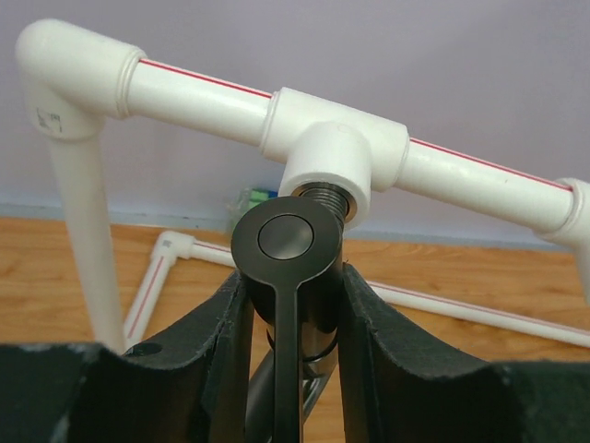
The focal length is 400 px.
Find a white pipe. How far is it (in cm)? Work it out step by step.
Position in the image: (447, 175)
Opposite edges: (478, 212), (493, 164)
Span in pixels = √((493 - 478)² + (212 - 164)²) = 50 px
Actual span ≈ 2.3 cm
Distance = focal length · actual span / span in pixels = 400 · 2.3 / 50 = 18.4 cm
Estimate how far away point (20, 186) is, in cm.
54.9
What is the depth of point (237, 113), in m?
0.172
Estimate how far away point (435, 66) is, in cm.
48.9
